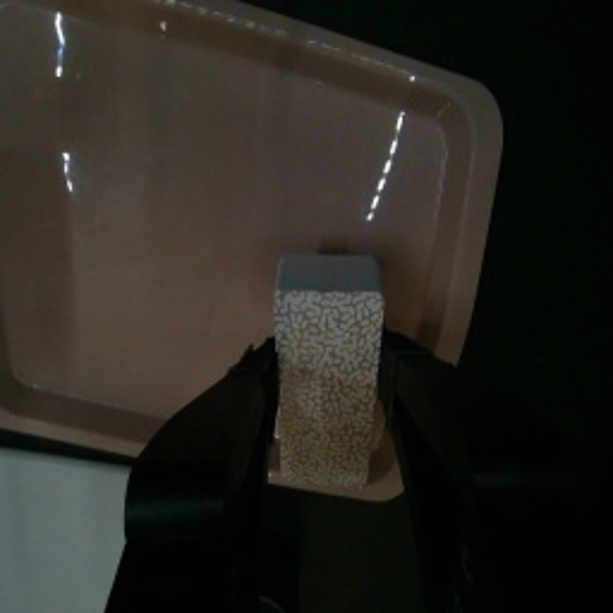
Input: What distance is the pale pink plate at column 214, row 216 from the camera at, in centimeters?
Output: 14.9 cm
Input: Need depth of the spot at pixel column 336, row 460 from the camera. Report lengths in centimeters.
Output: 14.5 cm
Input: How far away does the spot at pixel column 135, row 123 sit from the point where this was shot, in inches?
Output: 5.6 in
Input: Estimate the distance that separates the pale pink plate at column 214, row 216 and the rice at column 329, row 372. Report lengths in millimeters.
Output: 65 mm
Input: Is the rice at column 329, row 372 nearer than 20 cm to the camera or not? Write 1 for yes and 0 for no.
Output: 1
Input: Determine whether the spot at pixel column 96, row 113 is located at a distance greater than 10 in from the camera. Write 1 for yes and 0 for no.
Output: 0
